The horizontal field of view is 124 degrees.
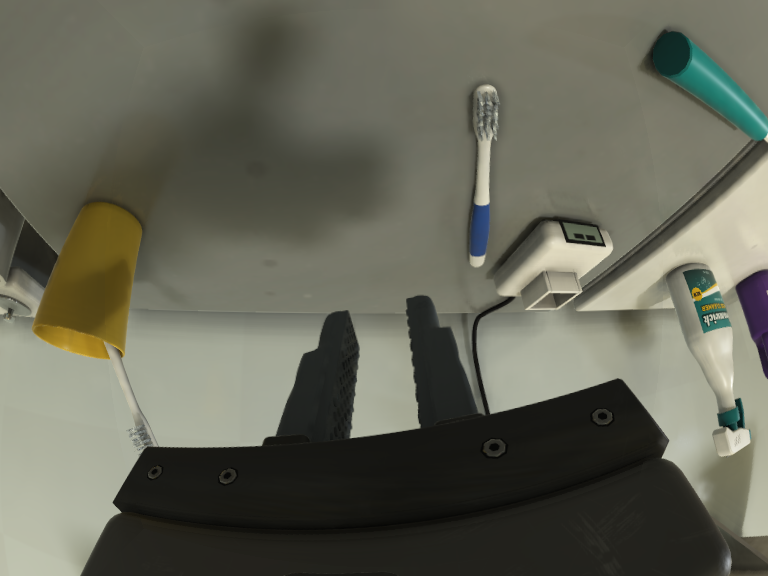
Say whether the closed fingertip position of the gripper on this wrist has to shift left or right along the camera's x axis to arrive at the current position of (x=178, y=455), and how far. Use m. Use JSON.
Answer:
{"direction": "left", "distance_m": 0.046}

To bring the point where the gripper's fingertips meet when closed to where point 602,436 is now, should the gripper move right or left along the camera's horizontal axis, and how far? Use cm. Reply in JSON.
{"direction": "right", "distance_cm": 3.8}

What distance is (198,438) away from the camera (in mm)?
353

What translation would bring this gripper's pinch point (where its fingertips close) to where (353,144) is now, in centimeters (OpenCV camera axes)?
(-1.7, -9.7, 3.9)

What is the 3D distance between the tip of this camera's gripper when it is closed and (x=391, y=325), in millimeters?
313

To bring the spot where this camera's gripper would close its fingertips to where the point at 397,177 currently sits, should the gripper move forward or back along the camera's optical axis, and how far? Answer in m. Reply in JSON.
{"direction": "forward", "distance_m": 0.067}

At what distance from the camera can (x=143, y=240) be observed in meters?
0.25

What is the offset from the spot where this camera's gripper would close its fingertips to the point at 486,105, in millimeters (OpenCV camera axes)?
(53, -109, 9)

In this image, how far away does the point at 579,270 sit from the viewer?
29.0cm

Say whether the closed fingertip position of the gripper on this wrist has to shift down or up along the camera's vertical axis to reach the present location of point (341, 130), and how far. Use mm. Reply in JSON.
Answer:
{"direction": "up", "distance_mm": 102}

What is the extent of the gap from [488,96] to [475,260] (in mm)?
170

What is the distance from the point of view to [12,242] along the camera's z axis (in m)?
0.26

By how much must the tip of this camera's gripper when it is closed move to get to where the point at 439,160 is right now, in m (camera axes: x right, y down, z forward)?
(0.035, -0.094, 0.055)

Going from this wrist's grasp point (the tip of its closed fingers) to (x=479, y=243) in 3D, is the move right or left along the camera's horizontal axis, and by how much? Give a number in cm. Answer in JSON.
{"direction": "right", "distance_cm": 7.7}

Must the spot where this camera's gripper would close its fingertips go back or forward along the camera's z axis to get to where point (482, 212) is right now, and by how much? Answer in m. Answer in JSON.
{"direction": "forward", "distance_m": 0.090}

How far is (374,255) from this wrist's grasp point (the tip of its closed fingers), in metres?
0.16

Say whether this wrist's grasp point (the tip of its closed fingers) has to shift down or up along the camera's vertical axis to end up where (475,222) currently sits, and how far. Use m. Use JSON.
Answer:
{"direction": "up", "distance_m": 0.064}

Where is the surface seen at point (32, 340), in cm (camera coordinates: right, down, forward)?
(-52.3, 7.8, 34.0)
